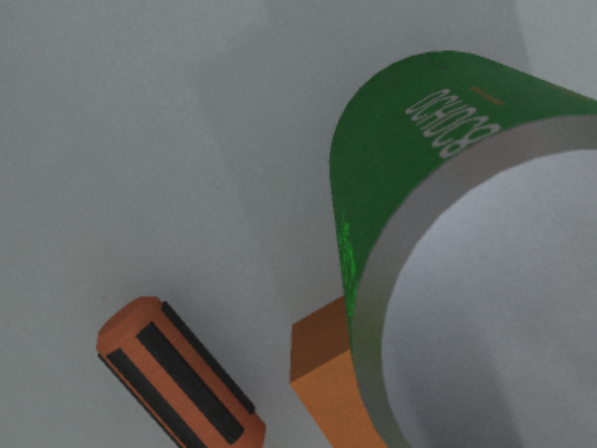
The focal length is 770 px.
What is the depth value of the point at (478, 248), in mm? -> 106 mm
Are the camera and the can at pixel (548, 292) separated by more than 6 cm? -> yes
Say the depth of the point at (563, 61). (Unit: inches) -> 8.5 in
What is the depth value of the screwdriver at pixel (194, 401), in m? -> 0.225 m
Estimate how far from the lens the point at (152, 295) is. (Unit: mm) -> 240 mm
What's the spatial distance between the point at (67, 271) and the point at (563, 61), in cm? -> 16.0 cm
